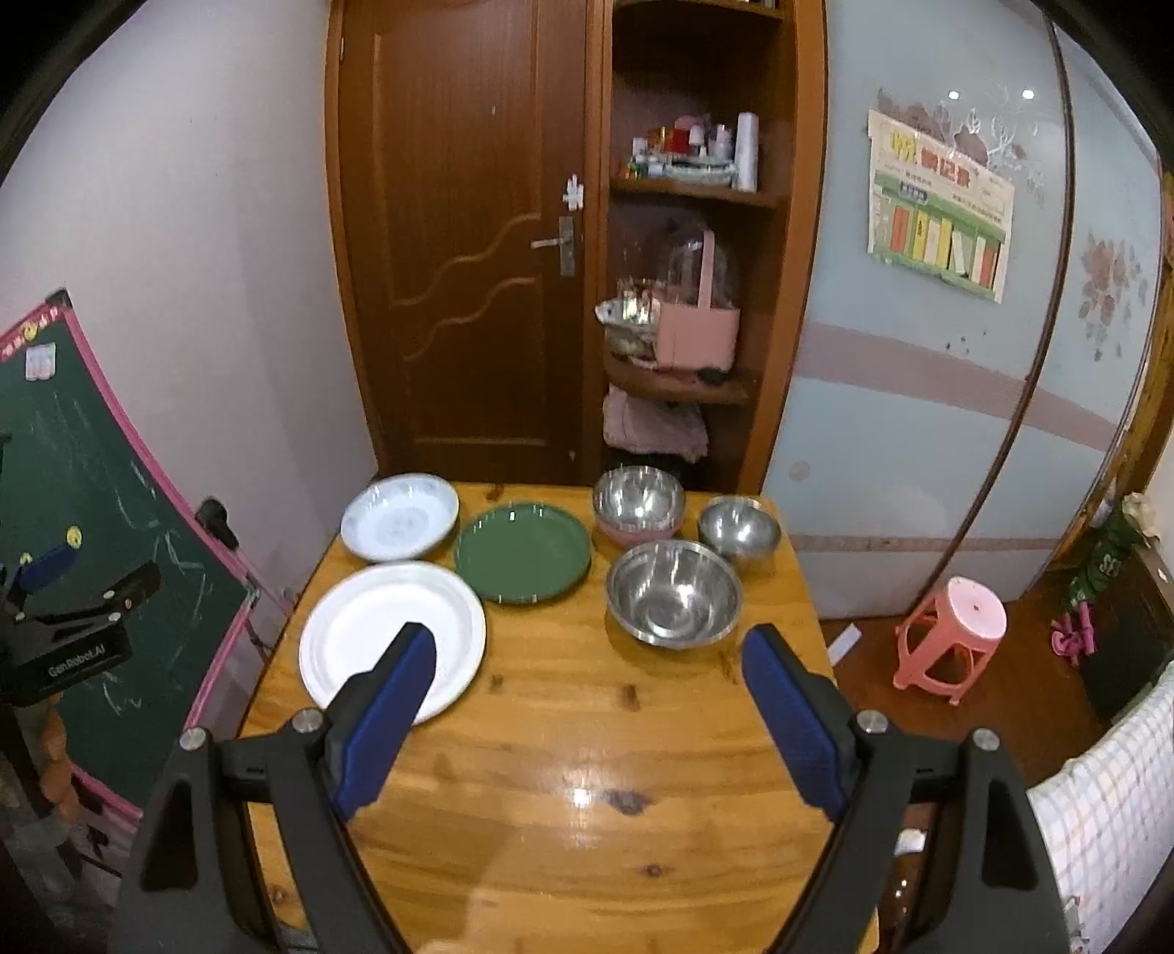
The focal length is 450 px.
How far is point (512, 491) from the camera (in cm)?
68.7
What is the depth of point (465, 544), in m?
0.573
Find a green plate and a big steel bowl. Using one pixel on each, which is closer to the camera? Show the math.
Green plate: pixel (527, 551), depth ≈ 57.7 cm
Big steel bowl: pixel (674, 594), depth ≈ 51.9 cm
Depths: 51.9 < 57.7
Answer: big steel bowl
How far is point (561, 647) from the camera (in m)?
0.474
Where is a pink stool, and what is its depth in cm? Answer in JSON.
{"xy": [963, 614], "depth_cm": 89.2}
